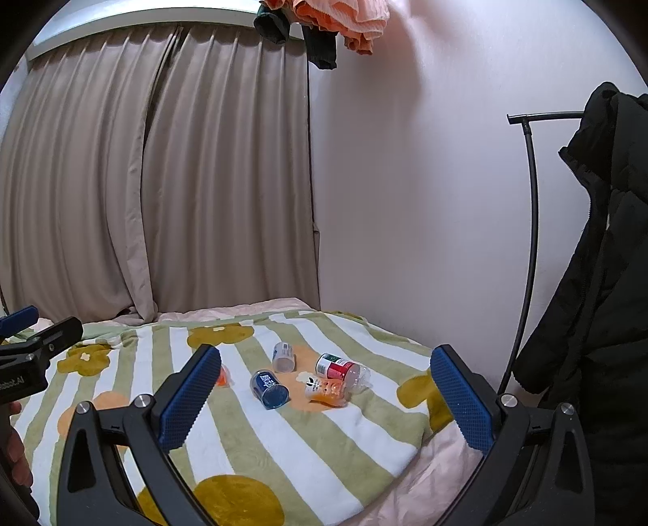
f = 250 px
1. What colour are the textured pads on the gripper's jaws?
The textured pads are blue.
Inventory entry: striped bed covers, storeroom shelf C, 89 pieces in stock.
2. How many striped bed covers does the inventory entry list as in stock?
The entry lists 89 pieces in stock.
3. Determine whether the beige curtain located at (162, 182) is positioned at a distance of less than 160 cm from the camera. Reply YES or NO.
YES
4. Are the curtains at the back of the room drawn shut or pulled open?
The curtains are drawn shut.
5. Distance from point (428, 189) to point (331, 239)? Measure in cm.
~67.3 cm
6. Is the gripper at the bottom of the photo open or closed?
It is open.
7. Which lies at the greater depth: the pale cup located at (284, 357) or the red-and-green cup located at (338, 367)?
the pale cup
